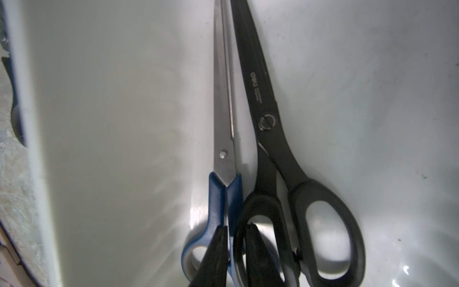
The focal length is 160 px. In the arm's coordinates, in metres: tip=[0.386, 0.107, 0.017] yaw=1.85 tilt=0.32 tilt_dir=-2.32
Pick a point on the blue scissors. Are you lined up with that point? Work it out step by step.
Blue scissors: at (225, 183)
Spot straight below the gripper: (233, 233)
Gap right in the picture ~ -0.006 m
Gap up in the picture ~ 0.028 m
Picture right, in the arm's axes = (cos(yaw), sin(yaw)) = (cos(1.85), sin(1.85)) = (-0.276, 0.961)
Picture up, in the arm's axes = (-sin(yaw), cos(yaw)) = (-0.961, -0.276)
Move = gap right * picture right + gap up * picture up = -0.006 * (-0.276, 0.961) + 0.028 * (-0.961, -0.276) = (-0.025, -0.013) m
Target = tip + move = (0.386, 0.107) + (-0.025, -0.013) = (0.361, 0.094) m
Distance to move = sqrt((-0.025)**2 + (-0.013)**2) = 0.028 m
Lined up (within 0.02 m)? 0.028 >= 0.02, so no
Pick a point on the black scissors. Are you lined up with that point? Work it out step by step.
Black scissors: at (308, 191)
Spot straight below the gripper: (233, 233)
Gap right in the picture ~ 0.039 m
Gap up in the picture ~ 0.027 m
Picture right, in the arm's axes = (cos(yaw), sin(yaw)) = (cos(1.85), sin(1.85)) = (-0.276, 0.961)
Picture up, in the arm's axes = (-sin(yaw), cos(yaw)) = (-0.961, -0.276)
Move = gap right * picture right + gap up * picture up = 0.039 * (-0.276, 0.961) + 0.027 * (-0.961, -0.276) = (-0.037, 0.030) m
Target = tip + move = (0.386, 0.107) + (-0.037, 0.030) = (0.349, 0.137) m
Distance to move = sqrt((-0.037)**2 + 0.030**2) = 0.048 m
Lined up (within 0.02 m)? 0.048 >= 0.02, so no
